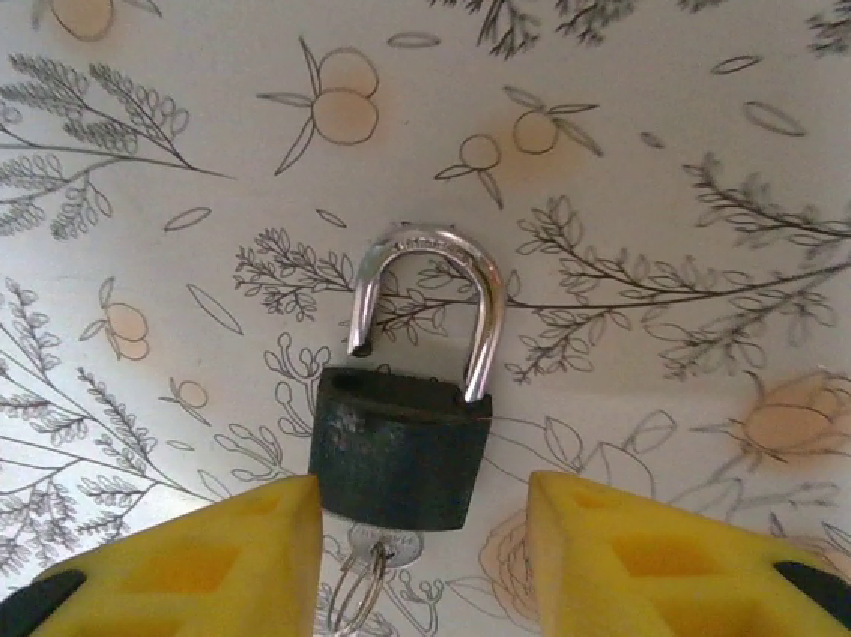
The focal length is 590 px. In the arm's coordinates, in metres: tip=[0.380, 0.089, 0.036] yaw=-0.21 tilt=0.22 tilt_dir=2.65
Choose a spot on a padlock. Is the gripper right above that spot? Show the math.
Padlock: pixel (402, 430)
Going straight down, the gripper lands at: (438, 454)
Offset right in the image ≈ -0.006 m
Offset up in the image ≈ 0.005 m
Image right, in the arm's axes = (cos(yaw), sin(yaw)) = (cos(-0.21), sin(-0.21)) = (0.978, -0.208)
Image up, in the arm's axes = (-sin(yaw), cos(yaw)) = (0.208, 0.978)
Move = offset right × image right + offset up × image up = -0.006 × (0.978, -0.208) + 0.005 × (0.208, 0.978) = (-0.005, 0.006) m
Goal = tip + move = (0.380, 0.089) + (-0.005, 0.006) = (0.375, 0.095) m
Distance to move = √((-0.005)² + 0.006²) = 0.008 m
Lined up (within 0.02 m)? 0.008 < 0.02, so yes
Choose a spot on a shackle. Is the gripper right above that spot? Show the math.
Shackle: pixel (429, 272)
Going straight down, the gripper lands at: (438, 454)
Offset right in the image ≈ -0.004 m
Offset up in the image ≈ 0.031 m
Image right, in the arm's axes = (cos(yaw), sin(yaw)) = (cos(-0.21), sin(-0.21)) = (0.978, -0.208)
Image up, in the arm's axes = (-sin(yaw), cos(yaw)) = (0.208, 0.978)
Move = offset right × image right + offset up × image up = -0.004 × (0.978, -0.208) + 0.031 × (0.208, 0.978) = (0.003, 0.031) m
Goal = tip + move = (0.380, 0.089) + (0.003, 0.031) = (0.383, 0.120) m
Distance to move = √(0.003² + 0.031²) = 0.031 m
Lined up (within 0.02 m)? 0.031 ≥ 0.02, so no
